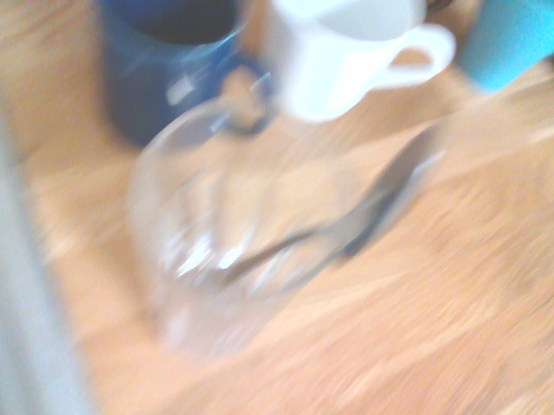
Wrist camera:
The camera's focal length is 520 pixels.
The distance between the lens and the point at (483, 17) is 42.0 cm.
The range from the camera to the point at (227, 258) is 32.4 cm.
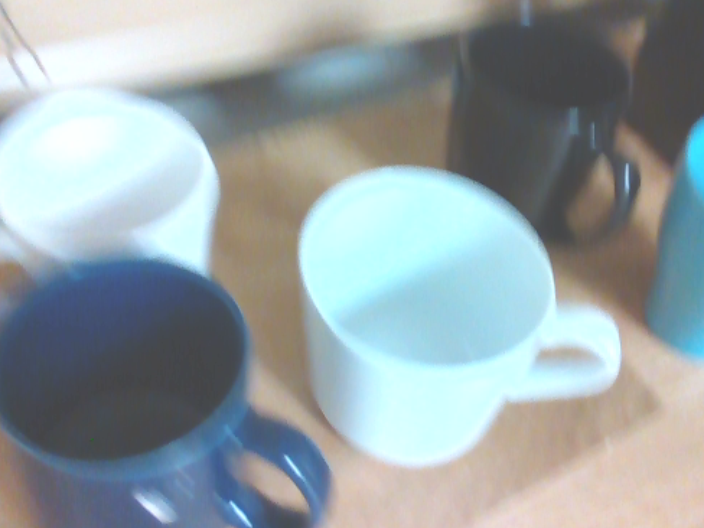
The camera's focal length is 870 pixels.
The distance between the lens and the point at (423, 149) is 51.0 cm.
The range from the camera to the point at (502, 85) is 45.1 cm.
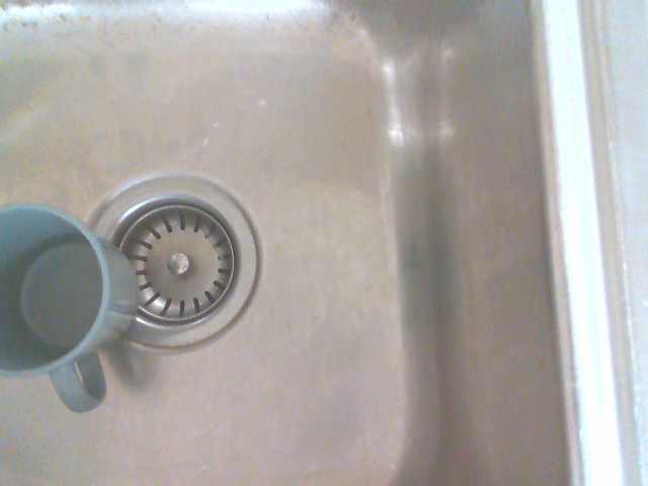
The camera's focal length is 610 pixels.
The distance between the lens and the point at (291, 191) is 27.5 cm.
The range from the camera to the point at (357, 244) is 27.5 cm.
